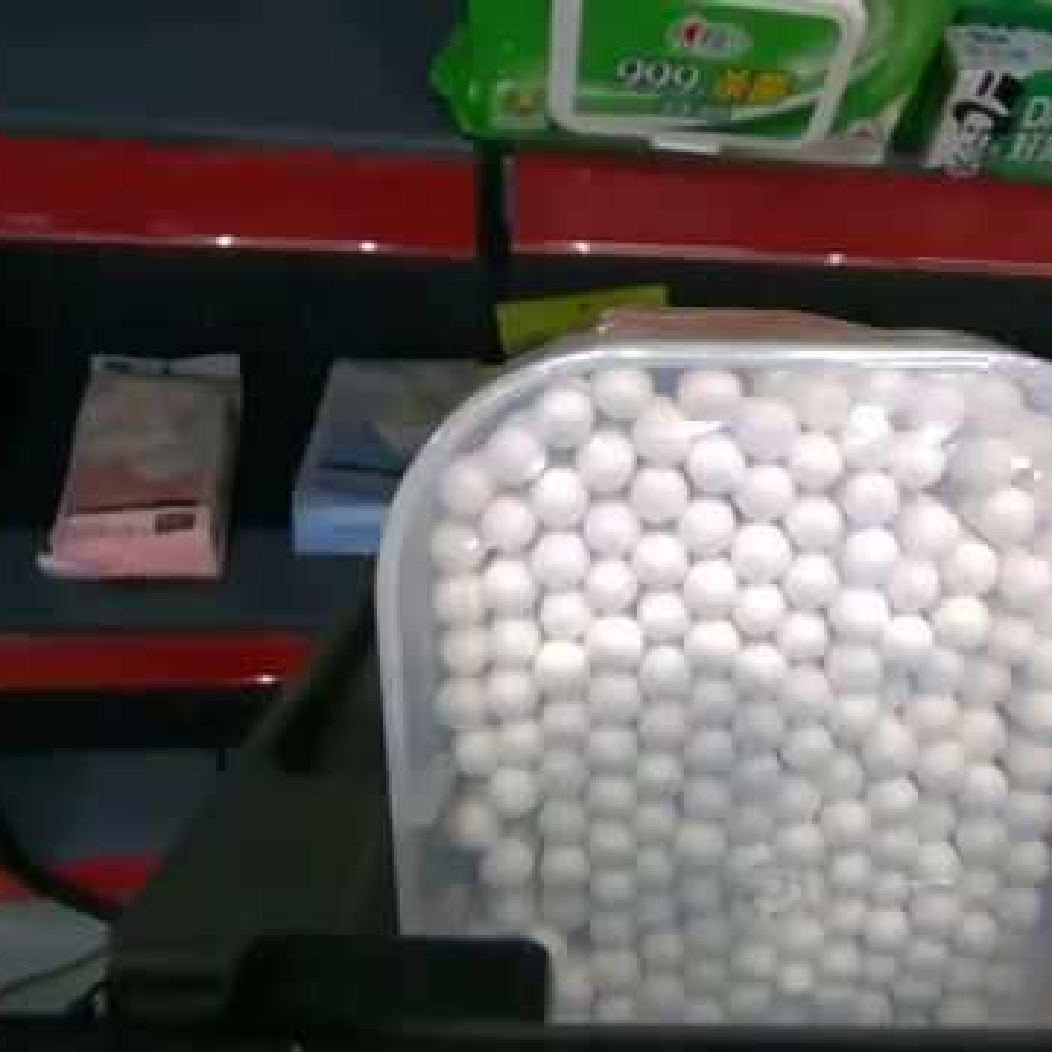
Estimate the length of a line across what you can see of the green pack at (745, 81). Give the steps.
Actual size: about 20.4 cm
Edges: (433, 81), (916, 81)
Apparent size = 916 - 433 = 483 px
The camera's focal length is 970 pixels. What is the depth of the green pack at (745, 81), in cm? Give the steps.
Distance = focal length * actual size / apparent size = 970 * 20.4 / 483 = 41.0 cm
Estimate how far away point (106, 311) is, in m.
0.835
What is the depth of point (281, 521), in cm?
78.5
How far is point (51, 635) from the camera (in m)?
0.720
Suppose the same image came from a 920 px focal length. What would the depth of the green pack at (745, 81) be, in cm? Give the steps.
Distance = focal length * actual size / apparent size = 920 * 20.4 / 483 = 38.9 cm
